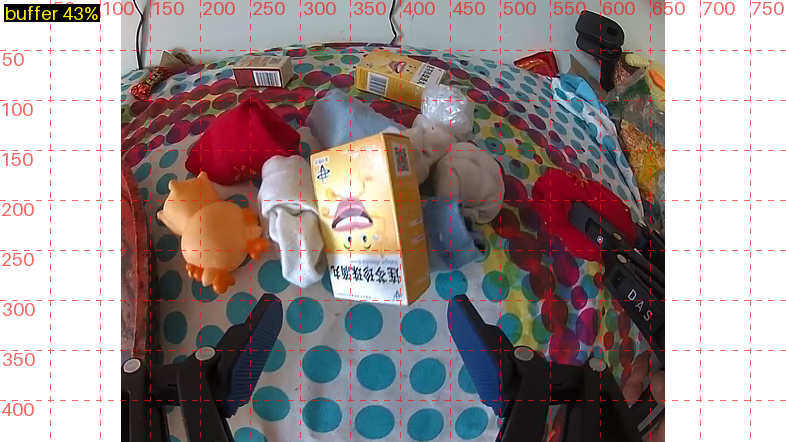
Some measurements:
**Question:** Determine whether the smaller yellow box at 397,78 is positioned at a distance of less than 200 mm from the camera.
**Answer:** no

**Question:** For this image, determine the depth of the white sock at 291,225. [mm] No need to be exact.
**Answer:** 144 mm

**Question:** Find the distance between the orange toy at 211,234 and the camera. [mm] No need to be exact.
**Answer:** 139 mm

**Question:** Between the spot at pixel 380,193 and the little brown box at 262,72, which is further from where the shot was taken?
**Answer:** the little brown box at 262,72

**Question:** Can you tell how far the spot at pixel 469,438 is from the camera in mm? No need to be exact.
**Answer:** 140 mm

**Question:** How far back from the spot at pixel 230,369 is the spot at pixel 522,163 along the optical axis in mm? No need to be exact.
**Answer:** 200 mm

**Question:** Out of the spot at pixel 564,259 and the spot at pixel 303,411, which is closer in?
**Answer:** the spot at pixel 303,411

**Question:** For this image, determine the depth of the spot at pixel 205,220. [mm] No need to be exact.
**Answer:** 140 mm

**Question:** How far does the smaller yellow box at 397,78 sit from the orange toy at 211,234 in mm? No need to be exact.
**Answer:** 218 mm

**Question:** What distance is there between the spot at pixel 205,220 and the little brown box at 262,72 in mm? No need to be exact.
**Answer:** 189 mm

